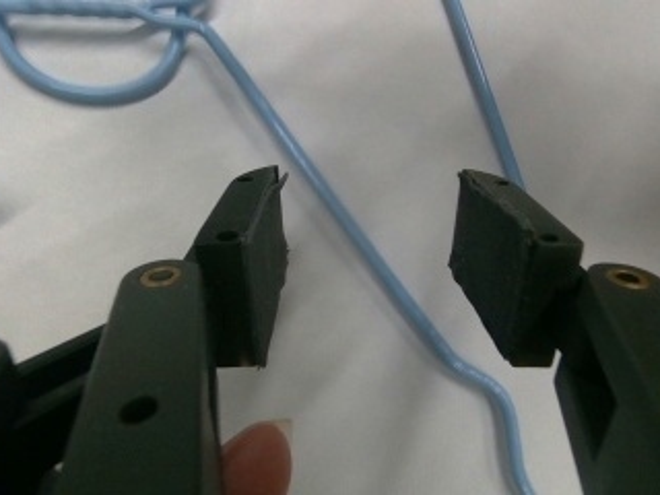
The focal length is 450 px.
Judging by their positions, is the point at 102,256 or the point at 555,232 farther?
the point at 102,256

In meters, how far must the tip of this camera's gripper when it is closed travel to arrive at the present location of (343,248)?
0.03

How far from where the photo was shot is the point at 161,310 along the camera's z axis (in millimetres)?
63

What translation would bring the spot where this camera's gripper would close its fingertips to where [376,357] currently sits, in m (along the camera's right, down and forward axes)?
(0.006, 0.037, 0.025)

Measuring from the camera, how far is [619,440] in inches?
2.13

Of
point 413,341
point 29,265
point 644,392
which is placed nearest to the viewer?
point 644,392

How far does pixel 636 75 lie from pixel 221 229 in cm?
22.1

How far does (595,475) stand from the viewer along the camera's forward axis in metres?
0.06

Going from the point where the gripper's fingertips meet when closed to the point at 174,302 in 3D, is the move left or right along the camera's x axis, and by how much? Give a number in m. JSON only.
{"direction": "left", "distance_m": 0.031}

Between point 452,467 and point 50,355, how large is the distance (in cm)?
11.2

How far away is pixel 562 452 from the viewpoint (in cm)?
14.1

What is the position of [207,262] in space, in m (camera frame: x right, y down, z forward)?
(-0.019, 0.002, 0.072)

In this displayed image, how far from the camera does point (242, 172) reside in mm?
136

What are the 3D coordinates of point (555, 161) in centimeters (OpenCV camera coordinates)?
(9.0, -3.4, 17.5)

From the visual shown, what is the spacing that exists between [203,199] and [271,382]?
2.18 inches

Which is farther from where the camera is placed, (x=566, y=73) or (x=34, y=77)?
(x=566, y=73)

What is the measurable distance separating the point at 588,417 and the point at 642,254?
143mm

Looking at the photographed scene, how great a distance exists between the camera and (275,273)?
3.65 inches

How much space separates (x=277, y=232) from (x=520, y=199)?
1.99 inches

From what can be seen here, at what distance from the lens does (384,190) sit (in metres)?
0.15

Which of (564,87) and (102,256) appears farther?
(564,87)

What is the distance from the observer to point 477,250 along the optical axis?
95 millimetres

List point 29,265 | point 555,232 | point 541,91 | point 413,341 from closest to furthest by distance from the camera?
point 555,232 → point 29,265 → point 413,341 → point 541,91

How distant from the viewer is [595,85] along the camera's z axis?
0.636ft

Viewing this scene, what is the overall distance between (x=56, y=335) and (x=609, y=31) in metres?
0.25

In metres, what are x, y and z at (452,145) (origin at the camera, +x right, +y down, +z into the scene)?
(0.045, -0.037, 0.162)

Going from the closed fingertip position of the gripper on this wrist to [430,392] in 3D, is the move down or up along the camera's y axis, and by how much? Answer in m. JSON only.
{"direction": "down", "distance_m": 0.049}
